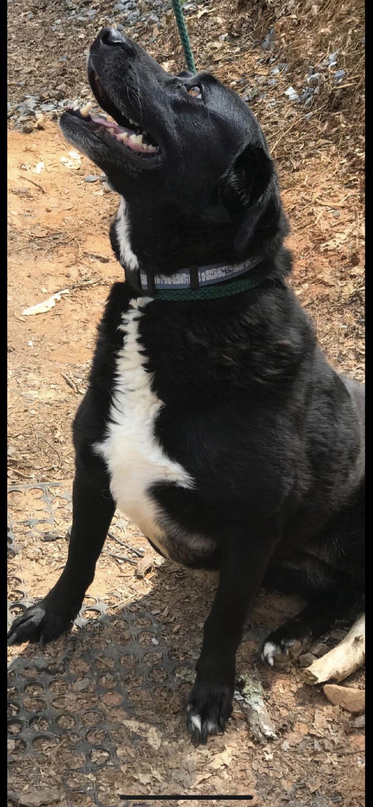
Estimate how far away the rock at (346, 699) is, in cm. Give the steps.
Endpoints: (324, 694), (364, 702)
True span ~ 15.5 cm
Span in the image = sqrt((364 - 324)**2 + (702 - 694)**2) = 41 px
Focal length ~ 720 px
Depth = focal length * true span / span in the image = 720 * 15.5 / 41 = 272.2 cm
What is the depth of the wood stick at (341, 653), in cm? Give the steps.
Endpoints: (302, 678), (365, 618)
True span ~ 33.5 cm
Span in the image = sqrt((365 - 302)**2 + (678 - 618)**2) = 87 px
Depth = focal length * true span / span in the image = 720 * 33.5 / 87 = 277.2 cm
